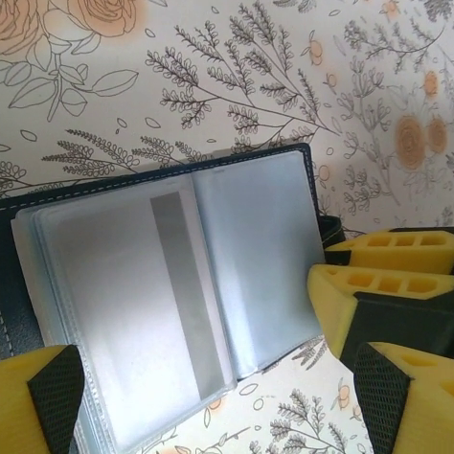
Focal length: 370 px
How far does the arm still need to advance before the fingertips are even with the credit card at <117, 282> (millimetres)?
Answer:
40 millimetres
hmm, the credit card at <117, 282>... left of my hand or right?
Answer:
Left
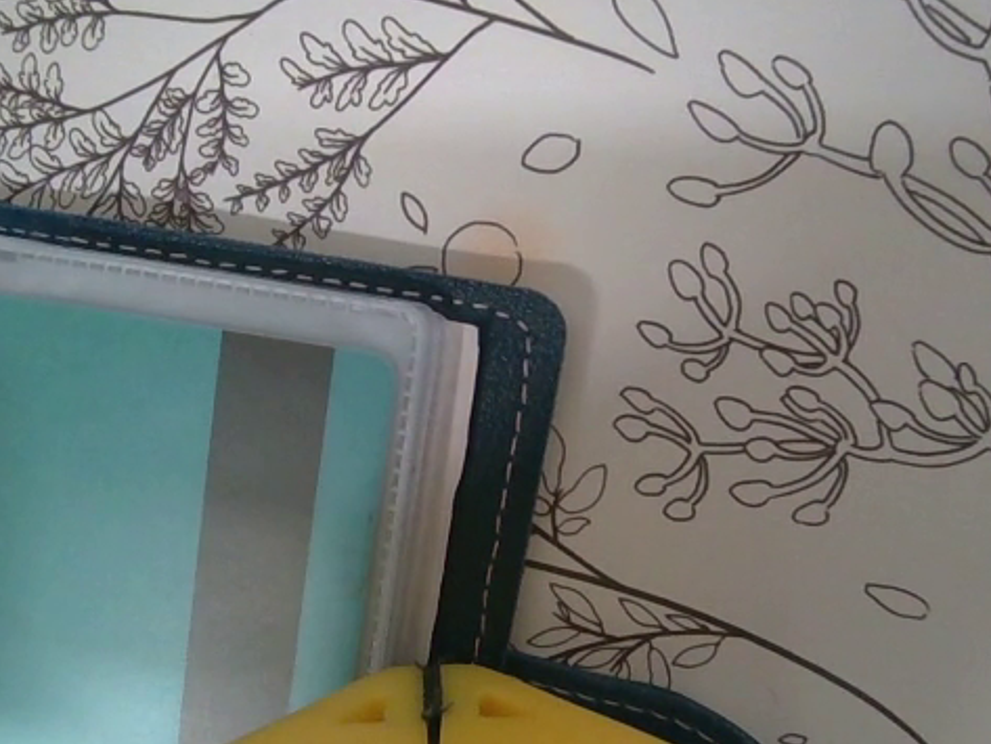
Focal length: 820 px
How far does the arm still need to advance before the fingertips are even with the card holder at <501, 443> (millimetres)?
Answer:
9 millimetres
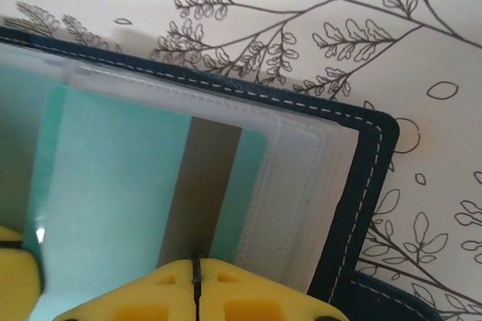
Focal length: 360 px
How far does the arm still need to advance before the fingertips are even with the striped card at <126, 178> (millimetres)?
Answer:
9 millimetres
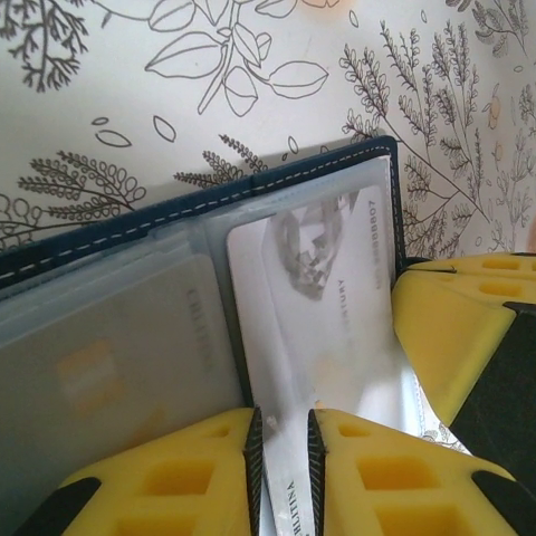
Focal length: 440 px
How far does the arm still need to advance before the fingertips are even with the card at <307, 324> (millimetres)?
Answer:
20 millimetres
